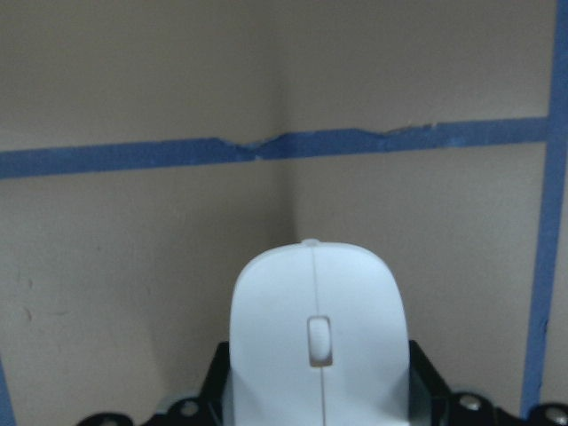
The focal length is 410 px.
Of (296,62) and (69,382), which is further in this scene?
(69,382)

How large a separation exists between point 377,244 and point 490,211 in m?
0.050

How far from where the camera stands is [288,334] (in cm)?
13.0

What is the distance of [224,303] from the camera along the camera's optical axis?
17.4cm

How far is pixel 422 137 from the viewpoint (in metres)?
0.166

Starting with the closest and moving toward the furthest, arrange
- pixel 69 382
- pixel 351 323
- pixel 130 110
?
pixel 351 323 < pixel 130 110 < pixel 69 382

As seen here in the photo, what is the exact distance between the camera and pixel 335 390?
0.425 feet

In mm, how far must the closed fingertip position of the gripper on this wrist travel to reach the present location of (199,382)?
56

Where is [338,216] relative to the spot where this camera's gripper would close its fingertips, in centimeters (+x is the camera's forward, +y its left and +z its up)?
(1.0, -1.0, 5.6)

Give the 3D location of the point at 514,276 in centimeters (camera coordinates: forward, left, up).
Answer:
(18.3, -10.2, -2.8)

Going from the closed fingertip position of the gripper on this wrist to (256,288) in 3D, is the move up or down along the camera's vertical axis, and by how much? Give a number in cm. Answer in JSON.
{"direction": "up", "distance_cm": 3.3}

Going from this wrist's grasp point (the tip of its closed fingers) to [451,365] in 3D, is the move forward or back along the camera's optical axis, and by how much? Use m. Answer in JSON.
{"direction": "forward", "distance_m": 0.030}

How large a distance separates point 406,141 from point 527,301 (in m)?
0.095

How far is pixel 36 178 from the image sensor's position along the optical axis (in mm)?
156

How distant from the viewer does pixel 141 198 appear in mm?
161

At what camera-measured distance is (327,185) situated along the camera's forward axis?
0.547ft

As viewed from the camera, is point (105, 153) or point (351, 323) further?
point (105, 153)

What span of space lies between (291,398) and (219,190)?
0.080m

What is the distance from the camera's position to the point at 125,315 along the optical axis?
6.73 inches

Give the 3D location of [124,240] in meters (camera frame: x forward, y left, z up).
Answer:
(0.164, 0.064, -0.011)

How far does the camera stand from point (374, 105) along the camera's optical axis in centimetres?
16.1

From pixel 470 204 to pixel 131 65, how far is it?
0.476 feet

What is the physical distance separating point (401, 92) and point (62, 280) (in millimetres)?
154

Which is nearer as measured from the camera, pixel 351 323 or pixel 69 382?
pixel 351 323

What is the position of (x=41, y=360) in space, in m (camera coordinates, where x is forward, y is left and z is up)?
(0.172, 0.103, -0.062)

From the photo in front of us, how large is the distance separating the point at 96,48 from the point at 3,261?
90 mm

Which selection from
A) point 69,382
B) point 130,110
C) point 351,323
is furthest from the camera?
point 69,382
